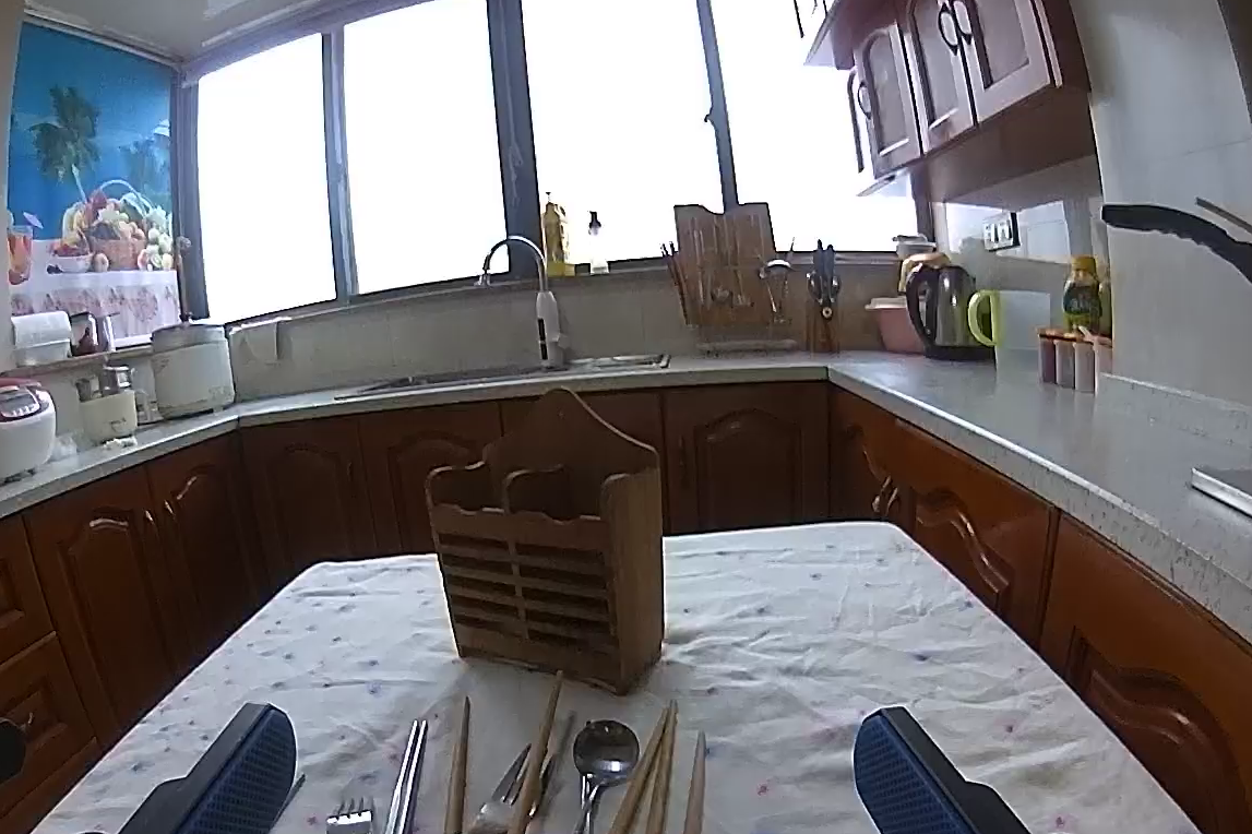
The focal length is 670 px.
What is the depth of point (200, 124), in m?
2.074
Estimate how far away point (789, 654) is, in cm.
43.9
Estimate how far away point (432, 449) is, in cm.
152.6
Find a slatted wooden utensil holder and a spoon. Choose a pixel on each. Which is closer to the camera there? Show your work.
Slatted wooden utensil holder: pixel (547, 531), depth ≈ 41.6 cm
Spoon: pixel (608, 748), depth ≈ 33.9 cm
Compare the depths: 33.9 < 41.6
Closer to the camera: spoon
